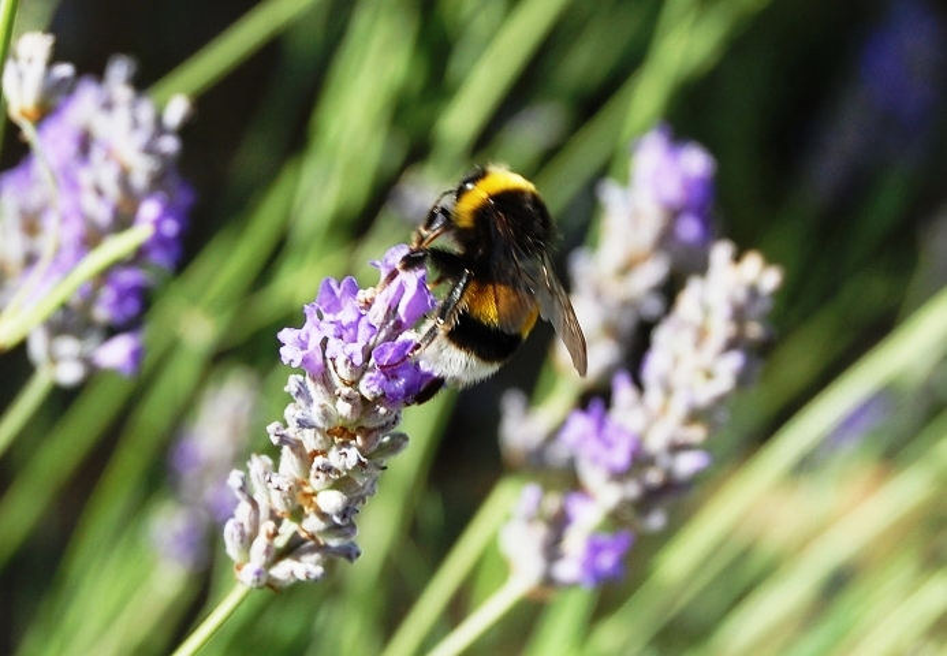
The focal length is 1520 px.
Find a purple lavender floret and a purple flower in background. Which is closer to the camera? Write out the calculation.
Purple lavender floret: at (331, 428), depth ≈ 11.1 cm
Purple flower in background: at (645, 429), depth ≈ 15.5 cm
Compare the depths: 11.1 < 15.5
Closer: purple lavender floret
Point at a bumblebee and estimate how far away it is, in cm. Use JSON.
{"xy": [489, 278], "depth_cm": 13.5}
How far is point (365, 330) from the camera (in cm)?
11.1
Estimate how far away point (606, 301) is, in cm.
17.4
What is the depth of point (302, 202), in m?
0.20
